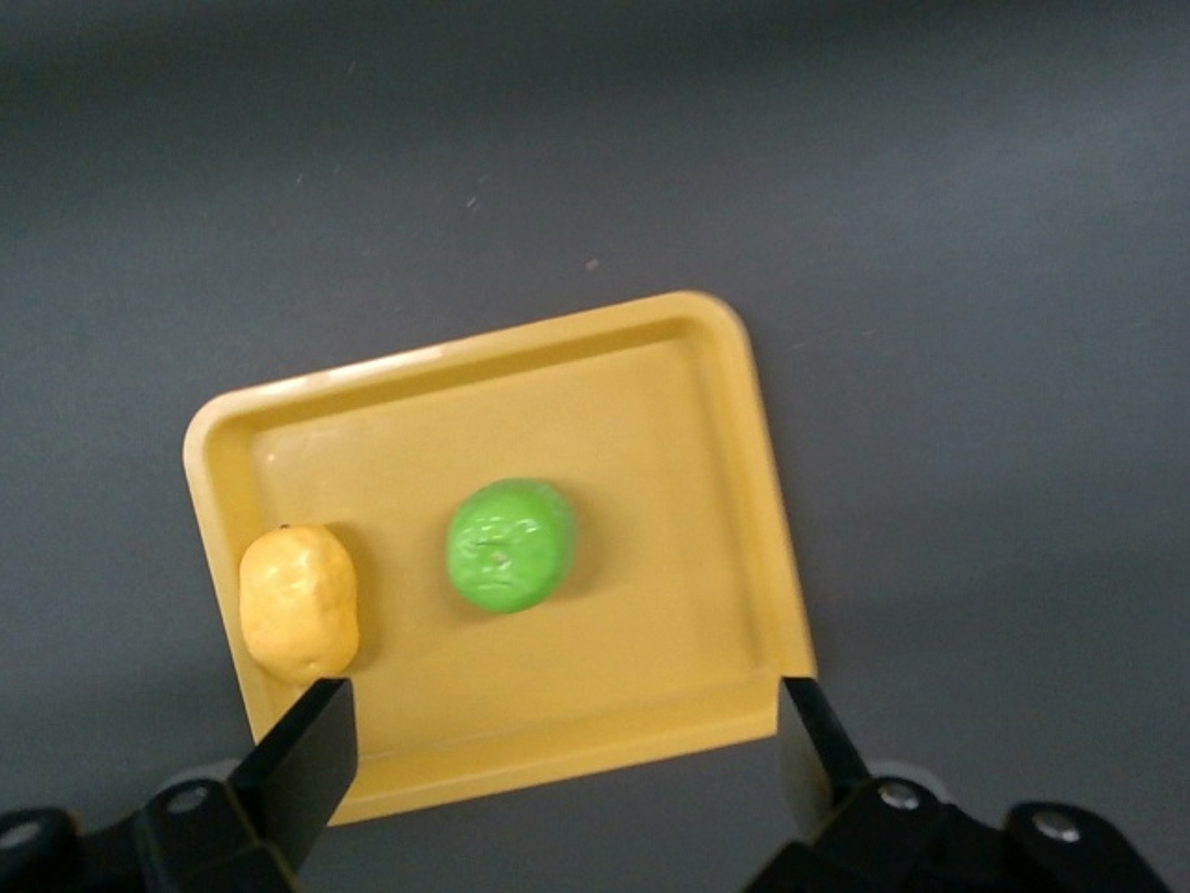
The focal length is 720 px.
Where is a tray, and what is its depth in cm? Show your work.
Position in the image: (625, 404)
Edges: (453, 343), (550, 781)
Apparent span = √((550 - 453)² + (781 - 343)²) = 449 px
True span ≈ 26.3 cm
Depth = focal length × true span / apparent span = 720 × 26.3 / 449 = 42.2 cm
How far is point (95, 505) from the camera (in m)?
0.442
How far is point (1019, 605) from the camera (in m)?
0.443
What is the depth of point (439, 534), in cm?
44.0
